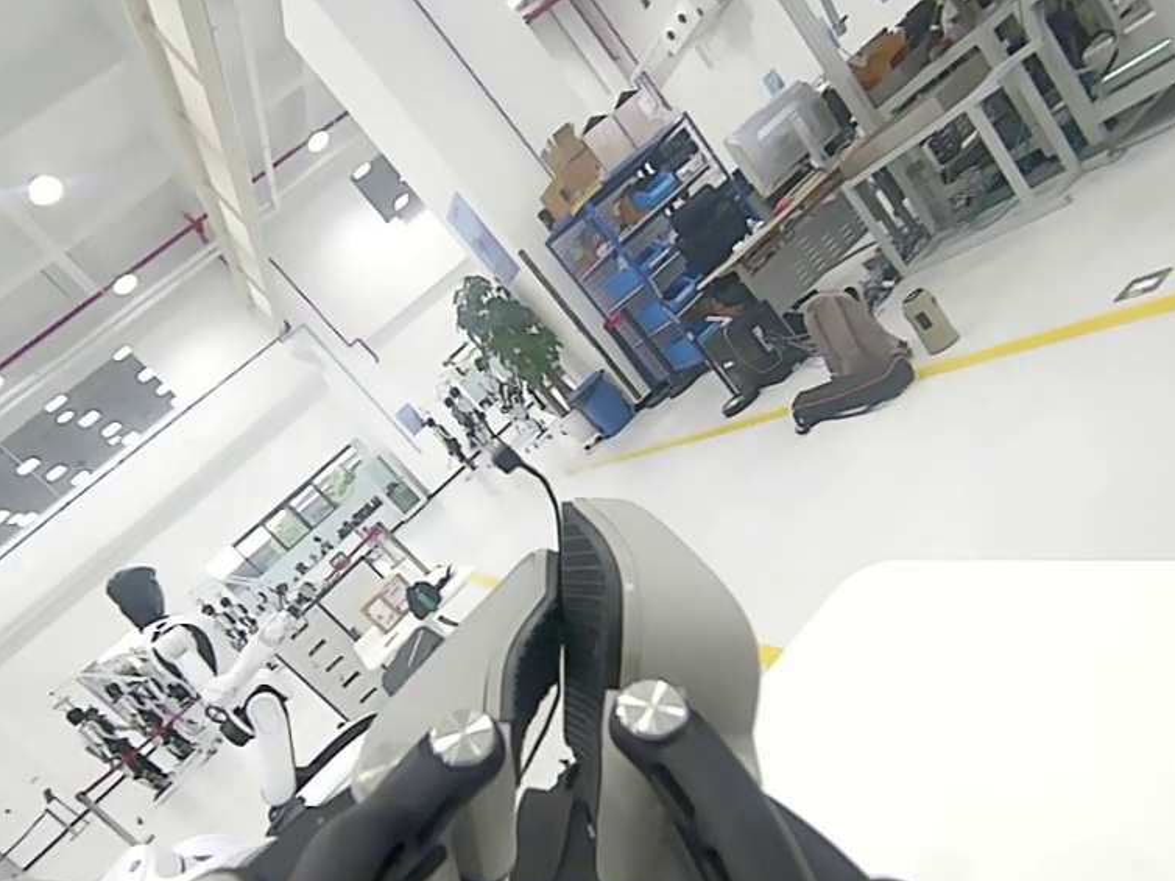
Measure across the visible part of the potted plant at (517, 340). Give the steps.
Actual span ≈ 121.7 cm
Opposite edges: (459, 288), (566, 384)
Span in pixels = √((566 - 459)² + (384 - 288)²) = 144 px
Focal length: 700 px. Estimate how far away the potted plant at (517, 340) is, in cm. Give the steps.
Distance = focal length × actual span / span in pixels = 700 × 121.7 / 144 = 591.6 cm
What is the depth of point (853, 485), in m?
2.500
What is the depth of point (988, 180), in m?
3.695
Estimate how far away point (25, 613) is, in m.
6.551
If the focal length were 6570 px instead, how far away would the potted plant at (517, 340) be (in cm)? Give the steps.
Distance = focal length × actual span / span in pixels = 6570 × 121.7 / 144 = 5552.6 cm
